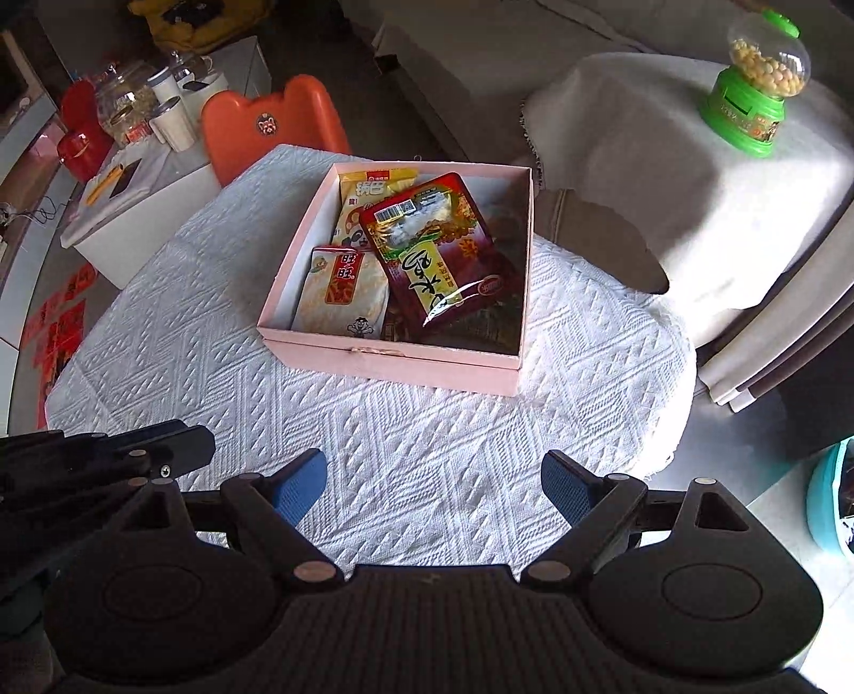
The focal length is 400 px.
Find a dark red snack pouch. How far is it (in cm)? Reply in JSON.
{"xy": [428, 235], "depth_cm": 31.5}
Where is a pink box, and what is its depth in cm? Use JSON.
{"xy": [502, 191], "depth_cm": 35.3}
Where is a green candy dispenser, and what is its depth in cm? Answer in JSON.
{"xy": [727, 107], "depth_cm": 23.1}
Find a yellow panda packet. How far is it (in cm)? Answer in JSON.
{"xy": [363, 189], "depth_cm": 35.5}
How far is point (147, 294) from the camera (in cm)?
40.8
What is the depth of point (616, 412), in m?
0.295
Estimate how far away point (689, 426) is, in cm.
79.0
